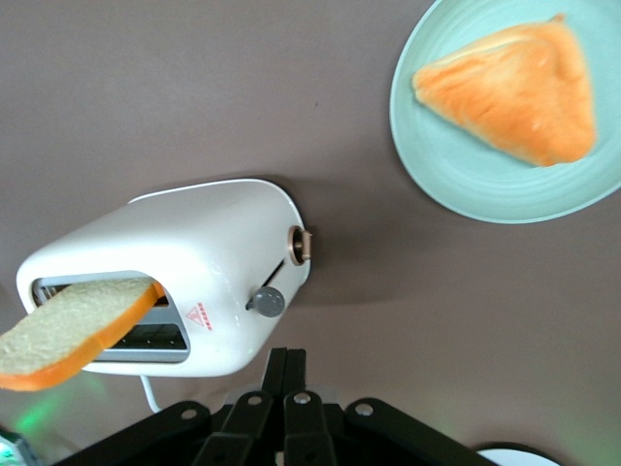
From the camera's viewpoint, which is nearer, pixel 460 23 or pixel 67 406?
pixel 460 23

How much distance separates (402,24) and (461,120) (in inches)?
3.70

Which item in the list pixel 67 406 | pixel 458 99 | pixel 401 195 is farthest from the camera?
pixel 67 406

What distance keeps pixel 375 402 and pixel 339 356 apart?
368 millimetres

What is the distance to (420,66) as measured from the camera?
0.30 meters

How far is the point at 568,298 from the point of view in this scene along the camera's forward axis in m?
0.35

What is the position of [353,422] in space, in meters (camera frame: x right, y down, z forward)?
(0.011, 0.052, 0.102)

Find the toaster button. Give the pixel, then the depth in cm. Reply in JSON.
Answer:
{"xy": [265, 302], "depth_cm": 27.0}

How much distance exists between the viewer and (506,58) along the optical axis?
0.849 feet

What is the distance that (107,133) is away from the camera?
421 millimetres

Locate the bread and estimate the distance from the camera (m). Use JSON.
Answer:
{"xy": [73, 330], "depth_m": 0.261}

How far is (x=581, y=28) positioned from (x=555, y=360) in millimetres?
307

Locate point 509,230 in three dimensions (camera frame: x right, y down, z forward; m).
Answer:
(0.180, -0.003, 0.344)

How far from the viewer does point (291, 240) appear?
0.35 meters

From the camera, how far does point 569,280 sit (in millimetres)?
347

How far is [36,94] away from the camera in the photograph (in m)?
0.43

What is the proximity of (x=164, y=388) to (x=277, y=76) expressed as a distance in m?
0.50

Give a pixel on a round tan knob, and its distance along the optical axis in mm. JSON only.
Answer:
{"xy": [301, 245], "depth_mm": 364}

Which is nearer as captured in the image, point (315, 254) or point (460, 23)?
point (460, 23)

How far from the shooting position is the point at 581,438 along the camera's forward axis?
41.1 cm
